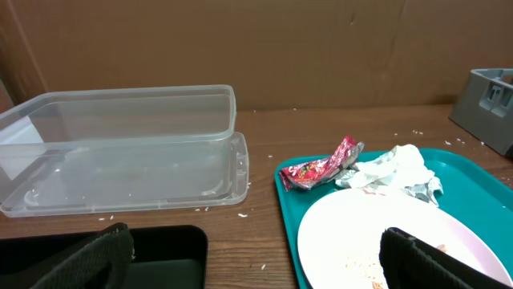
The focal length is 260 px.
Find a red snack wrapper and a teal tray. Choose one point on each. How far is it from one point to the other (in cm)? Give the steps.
Red snack wrapper: pixel (303, 176), depth ≈ 36.5 cm
Teal tray: pixel (476, 201), depth ≈ 34.4 cm
Gap across the image ≈ 23.0 cm
Depth gap = 36.5 - 34.4 = 2.1 cm
Total distance = √(gap across the image² + depth gap²) = √(23.0² + 2.1²) = 23.1 cm
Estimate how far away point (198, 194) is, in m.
0.359
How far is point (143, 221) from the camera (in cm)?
32.2
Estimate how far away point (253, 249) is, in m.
0.286
